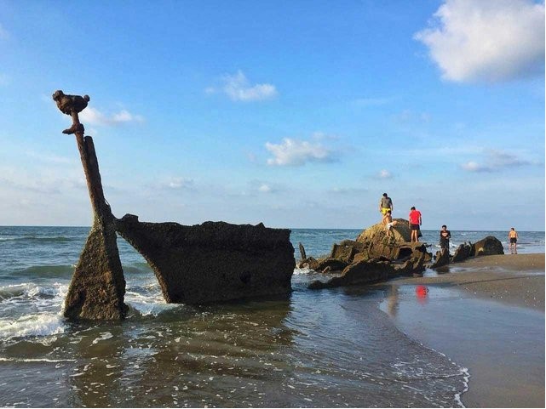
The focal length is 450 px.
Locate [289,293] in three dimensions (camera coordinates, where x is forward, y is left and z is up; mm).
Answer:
(11258, -406, -2244)

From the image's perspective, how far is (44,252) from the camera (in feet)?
90.1

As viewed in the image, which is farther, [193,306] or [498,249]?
[498,249]

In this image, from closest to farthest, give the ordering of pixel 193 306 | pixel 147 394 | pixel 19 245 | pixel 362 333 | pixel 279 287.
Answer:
pixel 147 394
pixel 362 333
pixel 193 306
pixel 279 287
pixel 19 245

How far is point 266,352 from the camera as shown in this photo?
6.07m

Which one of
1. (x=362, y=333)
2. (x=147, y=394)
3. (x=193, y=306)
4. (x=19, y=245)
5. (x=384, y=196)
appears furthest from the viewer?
(x=19, y=245)

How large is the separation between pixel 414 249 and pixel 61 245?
92.2ft

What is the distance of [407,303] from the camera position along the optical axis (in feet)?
32.1

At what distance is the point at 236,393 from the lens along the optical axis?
4590 mm

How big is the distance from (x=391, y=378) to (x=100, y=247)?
5546mm

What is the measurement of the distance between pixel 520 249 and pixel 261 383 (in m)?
34.5

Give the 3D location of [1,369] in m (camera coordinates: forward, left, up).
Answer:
(5.47, 3.31, -2.01)

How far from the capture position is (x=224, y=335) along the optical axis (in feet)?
22.9

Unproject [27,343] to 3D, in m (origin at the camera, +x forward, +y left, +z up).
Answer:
(6.65, 3.63, -2.06)

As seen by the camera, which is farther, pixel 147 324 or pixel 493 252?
pixel 493 252

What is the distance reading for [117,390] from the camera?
467 cm

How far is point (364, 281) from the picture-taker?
1323cm

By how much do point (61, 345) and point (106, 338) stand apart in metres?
0.61

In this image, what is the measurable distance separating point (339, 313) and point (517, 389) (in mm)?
4408

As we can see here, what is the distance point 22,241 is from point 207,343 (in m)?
37.1

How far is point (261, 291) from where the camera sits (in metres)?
10.8

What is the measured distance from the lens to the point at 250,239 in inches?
411

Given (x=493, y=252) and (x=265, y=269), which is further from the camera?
(x=493, y=252)
